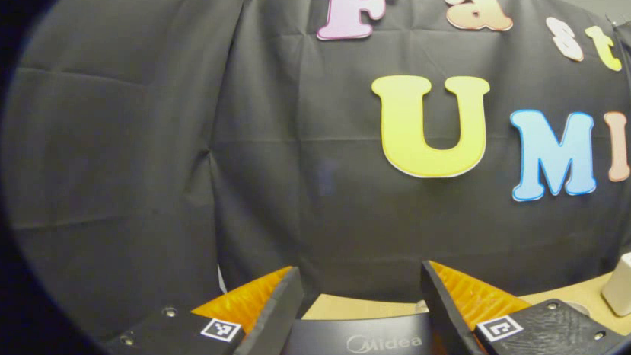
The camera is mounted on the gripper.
I'm checking: the spot at (390, 251) further than 1 m from the camera?
No.
How far off is the spot at (355, 70) from whoever took this picture? Round it. Reply in plain English.
Along the camera's viewing axis, the spot at (355, 70) is 0.65 m out.
What's the depth to the spot at (449, 120)? Round it. Reply in plain English.
From where the picture was taken, the spot at (449, 120) is about 0.57 m away.
Checking: how far is the spot at (402, 187) from the spot at (449, 120)? Round it. Reply in plain English.
Straight-line distance, the spot at (402, 187) to the spot at (449, 120): 0.25 m.
